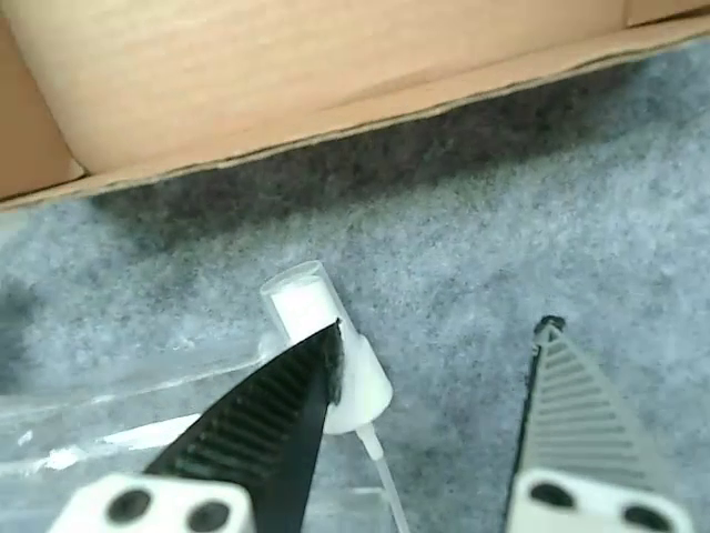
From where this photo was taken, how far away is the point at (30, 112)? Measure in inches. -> 4.5 in.
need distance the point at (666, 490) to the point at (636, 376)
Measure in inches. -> 2.9 in.
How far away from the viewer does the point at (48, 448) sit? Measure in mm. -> 159 mm.
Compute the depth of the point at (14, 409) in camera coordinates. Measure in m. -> 0.155 m.
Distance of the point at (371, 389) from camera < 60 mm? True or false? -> False.
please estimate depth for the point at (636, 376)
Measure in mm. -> 140 mm.
